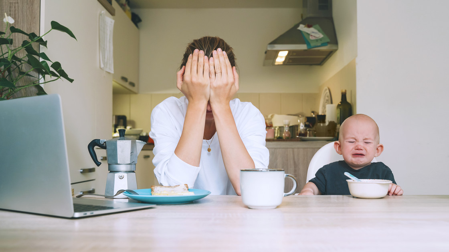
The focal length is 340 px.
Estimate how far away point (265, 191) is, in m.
0.647
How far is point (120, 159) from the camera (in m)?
0.941
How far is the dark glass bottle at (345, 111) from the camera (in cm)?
242.2
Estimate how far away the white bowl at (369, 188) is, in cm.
82.5
